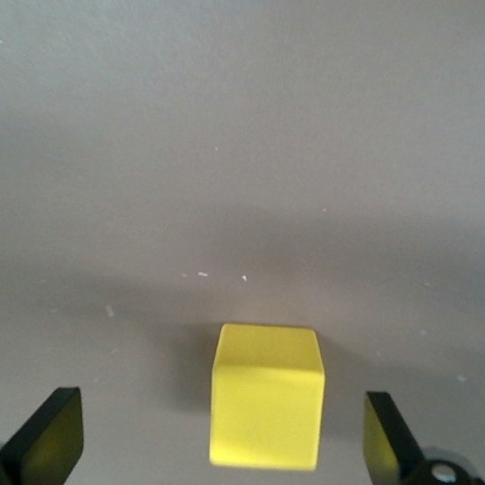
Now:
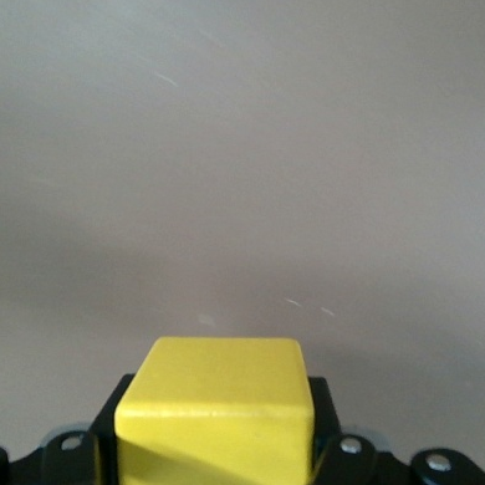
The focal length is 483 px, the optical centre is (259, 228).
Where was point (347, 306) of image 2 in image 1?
[265, 270]
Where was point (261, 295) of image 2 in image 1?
[166, 274]
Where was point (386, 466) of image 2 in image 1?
on the gripper
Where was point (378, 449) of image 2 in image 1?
on the gripper
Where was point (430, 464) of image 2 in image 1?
on the gripper
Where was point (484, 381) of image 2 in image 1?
[438, 327]
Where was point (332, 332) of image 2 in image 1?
[255, 302]
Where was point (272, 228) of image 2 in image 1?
[161, 195]
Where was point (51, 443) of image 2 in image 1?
on the gripper
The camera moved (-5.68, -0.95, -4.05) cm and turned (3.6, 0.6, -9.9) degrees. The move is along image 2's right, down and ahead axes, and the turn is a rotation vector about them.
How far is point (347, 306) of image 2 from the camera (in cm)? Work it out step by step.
Match in image 1: (265, 270)
Lens distortion: small
Corrected for the turn = (265, 270) rotated by (-3.6, -0.6, 9.9) degrees = (250, 301)
Disparity in x = 250 - 347 = -97 px
Pixels from centre = 250 - 259 = -9 px
Depth = (focal length * move right - pixels from centre * move ahead) / disparity = (483 * (-5.68) - (-9) * (-4.05)) / (-97) = (-2743.44 - 36.45) / (-97) = -2779.89 / (-97) = 28.7 cm
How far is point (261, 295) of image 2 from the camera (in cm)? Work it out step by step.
Match in image 1: (166, 274)
Lens distortion: small
Corrected for the turn = (166, 274) rotated by (-3.6, -0.6, 9.9) degrees = (151, 287)
Disparity in x = 151 - 261 = -110 px
Pixels from centre = 151 - 259 = -108 px
Depth = (focal length * move right - pixels from centre * move ahead) / disparity = (483 * (-5.68) - (-108) * (-4.05)) / (-110) = (-2743.44 - 437.4) / (-110) = -3180.84 / (-110) = 28.9 cm
